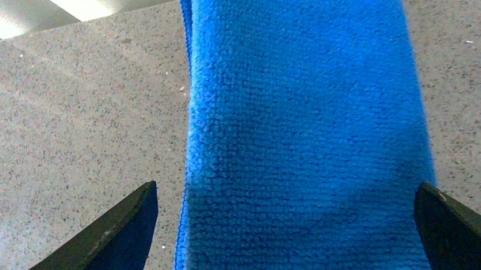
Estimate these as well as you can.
Which one, up or down in the camera frame, makes the tool point straight at the towel located at (301, 132)?
A. up
B. down
-> A.
If the gripper moves 0.04 m in the direction it points, is it still short of the towel located at (301, 132), or not?
A. No
B. Yes
-> A.
